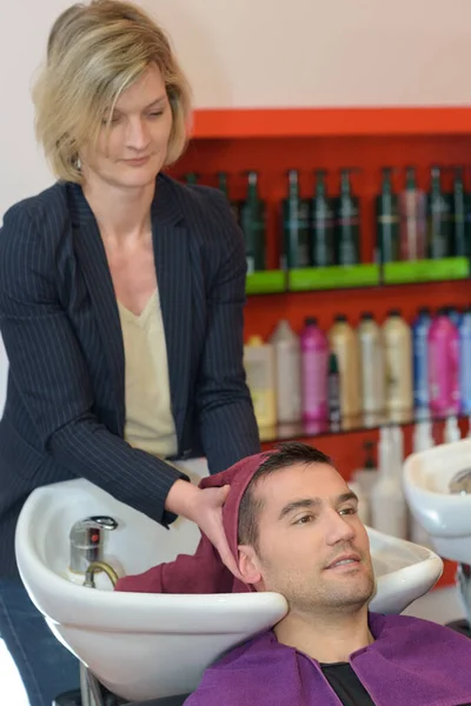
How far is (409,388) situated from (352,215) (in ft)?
1.80

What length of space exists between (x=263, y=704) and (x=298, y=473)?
0.34 meters

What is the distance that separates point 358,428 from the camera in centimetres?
321

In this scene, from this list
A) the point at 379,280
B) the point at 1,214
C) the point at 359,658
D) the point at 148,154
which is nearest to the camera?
the point at 359,658

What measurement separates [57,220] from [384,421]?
164cm

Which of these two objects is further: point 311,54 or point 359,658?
point 311,54

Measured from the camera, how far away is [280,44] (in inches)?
120

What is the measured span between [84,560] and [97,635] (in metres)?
0.32

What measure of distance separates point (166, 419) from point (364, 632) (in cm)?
56

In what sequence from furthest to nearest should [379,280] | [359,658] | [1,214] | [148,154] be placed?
1. [379,280]
2. [1,214]
3. [148,154]
4. [359,658]

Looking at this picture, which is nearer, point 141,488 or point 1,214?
point 141,488

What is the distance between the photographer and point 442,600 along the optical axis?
3.47 metres

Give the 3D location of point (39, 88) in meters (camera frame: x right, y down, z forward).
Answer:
(-0.33, -0.44, 1.87)

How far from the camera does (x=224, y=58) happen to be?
2967 mm

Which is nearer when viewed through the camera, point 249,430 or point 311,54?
point 249,430

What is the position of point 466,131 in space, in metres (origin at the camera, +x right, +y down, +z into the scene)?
(0.66, -0.63, 3.20)

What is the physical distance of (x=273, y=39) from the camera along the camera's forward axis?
3.03 metres

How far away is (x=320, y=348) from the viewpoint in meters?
3.23

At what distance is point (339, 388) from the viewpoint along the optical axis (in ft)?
10.6

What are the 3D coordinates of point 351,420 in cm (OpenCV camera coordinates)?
(34, 20, 326)

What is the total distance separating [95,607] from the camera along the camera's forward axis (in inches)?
56.7

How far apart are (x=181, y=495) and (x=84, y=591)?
1.09 feet

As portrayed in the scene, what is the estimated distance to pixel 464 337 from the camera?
338cm
